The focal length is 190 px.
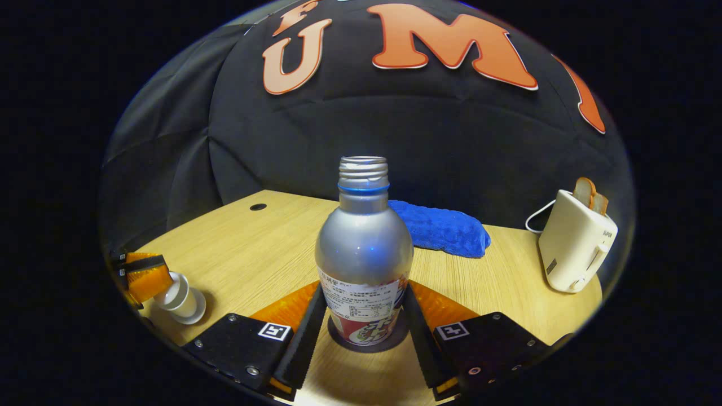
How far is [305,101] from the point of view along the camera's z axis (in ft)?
1.095

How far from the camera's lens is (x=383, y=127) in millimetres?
315

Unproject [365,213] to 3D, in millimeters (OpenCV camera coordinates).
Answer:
(1, 3, 86)

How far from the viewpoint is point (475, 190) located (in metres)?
0.315

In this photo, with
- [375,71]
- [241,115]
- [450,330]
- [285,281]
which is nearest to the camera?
[450,330]

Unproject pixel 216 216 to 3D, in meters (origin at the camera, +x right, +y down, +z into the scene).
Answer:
(-0.389, 0.028, 0.364)

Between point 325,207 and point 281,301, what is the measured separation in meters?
0.334

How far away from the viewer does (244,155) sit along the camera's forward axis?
1.555 ft

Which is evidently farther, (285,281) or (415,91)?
(415,91)

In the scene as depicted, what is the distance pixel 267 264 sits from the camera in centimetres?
22.7

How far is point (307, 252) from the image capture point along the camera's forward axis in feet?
0.857

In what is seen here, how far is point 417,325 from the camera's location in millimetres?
82

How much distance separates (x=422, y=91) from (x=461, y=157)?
0.157m

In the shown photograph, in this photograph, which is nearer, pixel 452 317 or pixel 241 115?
pixel 452 317

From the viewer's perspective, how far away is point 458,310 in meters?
0.084

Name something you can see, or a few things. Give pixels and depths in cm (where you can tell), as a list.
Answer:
- cream toaster [575, 248]
- silver water bottle [364, 248]
- dark round coaster [344, 340]: 12.3 cm
- white teacup [185, 301]
- blue towel [440, 228]: 27.8 cm

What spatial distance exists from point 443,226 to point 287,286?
0.836 feet

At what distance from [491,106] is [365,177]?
1.059ft
